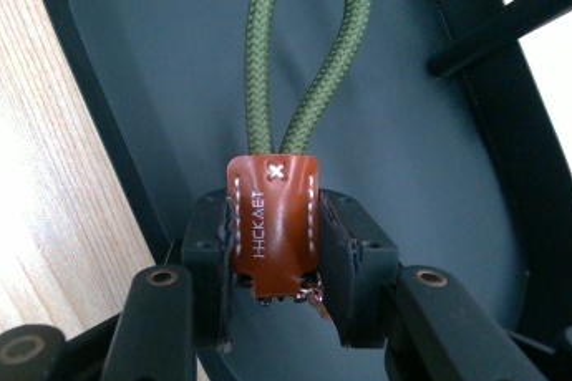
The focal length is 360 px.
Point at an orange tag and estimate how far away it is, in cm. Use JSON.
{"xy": [271, 179], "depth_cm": 8.8}
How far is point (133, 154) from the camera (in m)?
0.154
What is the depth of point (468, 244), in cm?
16.1
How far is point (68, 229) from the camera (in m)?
0.155
